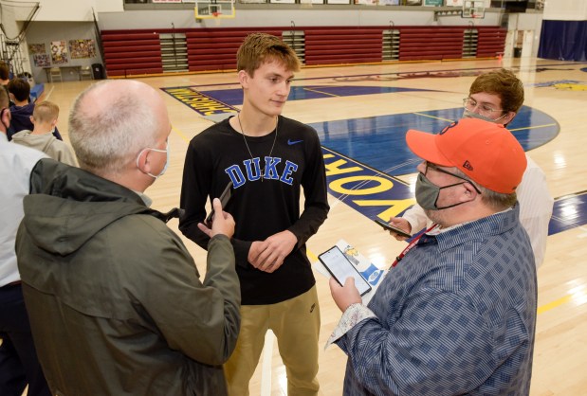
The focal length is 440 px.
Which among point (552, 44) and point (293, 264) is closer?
point (293, 264)

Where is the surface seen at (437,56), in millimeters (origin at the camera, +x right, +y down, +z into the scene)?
(8558, -8417, 26031)

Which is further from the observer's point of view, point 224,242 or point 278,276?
point 278,276

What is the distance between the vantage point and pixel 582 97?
47.2 ft

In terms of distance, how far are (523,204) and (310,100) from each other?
12.0 m

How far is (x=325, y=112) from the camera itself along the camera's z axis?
480 inches

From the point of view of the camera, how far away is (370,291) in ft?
6.97

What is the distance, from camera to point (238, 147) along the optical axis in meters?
2.40

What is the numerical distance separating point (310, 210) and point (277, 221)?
0.78 feet

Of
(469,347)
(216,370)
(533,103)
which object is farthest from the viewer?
(533,103)

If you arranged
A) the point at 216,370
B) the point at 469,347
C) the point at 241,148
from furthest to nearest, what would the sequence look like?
the point at 241,148 → the point at 216,370 → the point at 469,347

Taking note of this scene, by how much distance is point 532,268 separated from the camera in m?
1.50

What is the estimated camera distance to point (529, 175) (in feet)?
7.77

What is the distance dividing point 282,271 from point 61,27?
20914 millimetres

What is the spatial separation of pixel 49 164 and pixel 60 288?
0.41 meters

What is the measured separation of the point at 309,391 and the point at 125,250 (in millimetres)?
1898

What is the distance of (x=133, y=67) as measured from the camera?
793 inches

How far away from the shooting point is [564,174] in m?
7.12

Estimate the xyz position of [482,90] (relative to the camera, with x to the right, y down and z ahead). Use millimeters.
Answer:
(1215, -693, 2822)

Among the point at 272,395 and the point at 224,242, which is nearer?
the point at 224,242

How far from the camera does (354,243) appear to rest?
5.08 metres

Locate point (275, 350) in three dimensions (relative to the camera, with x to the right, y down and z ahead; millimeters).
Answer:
(-142, 1201, 3461)

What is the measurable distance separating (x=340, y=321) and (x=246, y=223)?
994mm
